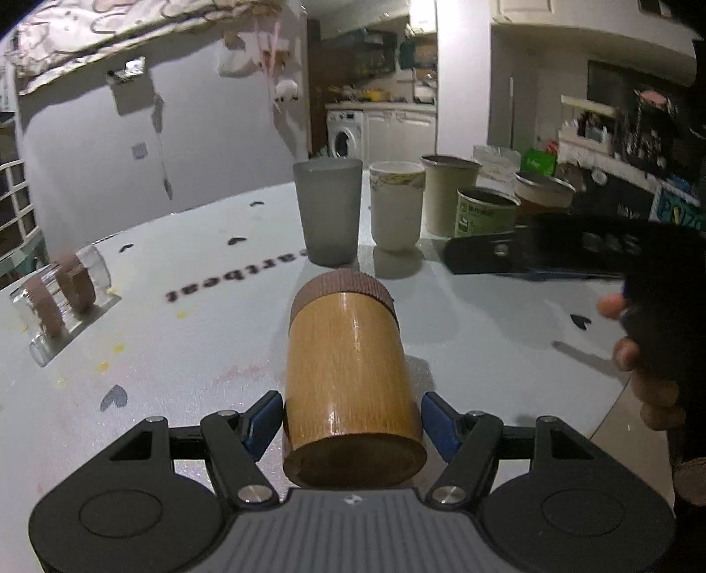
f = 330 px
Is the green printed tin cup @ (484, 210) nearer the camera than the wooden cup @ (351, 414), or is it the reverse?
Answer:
The wooden cup
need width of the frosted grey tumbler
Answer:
6.5 centimetres
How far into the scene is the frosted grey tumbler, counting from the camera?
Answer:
30.6 centimetres
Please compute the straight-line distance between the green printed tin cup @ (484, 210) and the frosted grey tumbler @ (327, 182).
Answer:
16.3 centimetres
